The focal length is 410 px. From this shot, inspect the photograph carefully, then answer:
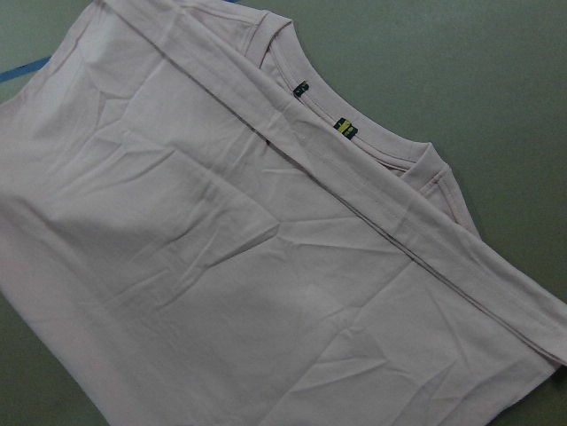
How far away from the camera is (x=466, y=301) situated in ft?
0.945

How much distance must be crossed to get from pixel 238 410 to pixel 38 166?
0.295 meters

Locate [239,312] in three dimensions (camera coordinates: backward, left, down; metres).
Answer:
(-0.330, 0.036, 0.081)

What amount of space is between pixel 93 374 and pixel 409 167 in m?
0.325

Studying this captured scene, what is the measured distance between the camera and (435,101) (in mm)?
302

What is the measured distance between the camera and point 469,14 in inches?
11.81

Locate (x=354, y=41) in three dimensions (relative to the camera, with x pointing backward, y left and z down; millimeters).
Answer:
(-322, -55, -134)

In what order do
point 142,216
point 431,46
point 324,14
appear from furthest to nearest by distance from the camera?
point 142,216 → point 324,14 → point 431,46

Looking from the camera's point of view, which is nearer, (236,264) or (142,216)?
(236,264)

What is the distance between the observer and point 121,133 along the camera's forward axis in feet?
1.227

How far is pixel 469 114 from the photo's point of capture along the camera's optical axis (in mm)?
296

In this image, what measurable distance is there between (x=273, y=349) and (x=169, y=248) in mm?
123

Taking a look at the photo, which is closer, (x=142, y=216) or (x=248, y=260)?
(x=248, y=260)

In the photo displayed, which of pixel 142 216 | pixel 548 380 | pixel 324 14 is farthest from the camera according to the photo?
pixel 142 216

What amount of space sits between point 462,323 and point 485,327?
0.014 metres

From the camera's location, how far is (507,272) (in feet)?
0.926

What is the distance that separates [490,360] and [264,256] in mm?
178

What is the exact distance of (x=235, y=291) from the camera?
1.092ft

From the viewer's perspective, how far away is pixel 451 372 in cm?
28.7

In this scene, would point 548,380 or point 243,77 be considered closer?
point 548,380

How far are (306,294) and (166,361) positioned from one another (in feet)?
0.447

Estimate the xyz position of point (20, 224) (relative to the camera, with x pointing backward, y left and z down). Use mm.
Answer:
(-400, 258, 12)

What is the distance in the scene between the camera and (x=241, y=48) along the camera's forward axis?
0.345 meters
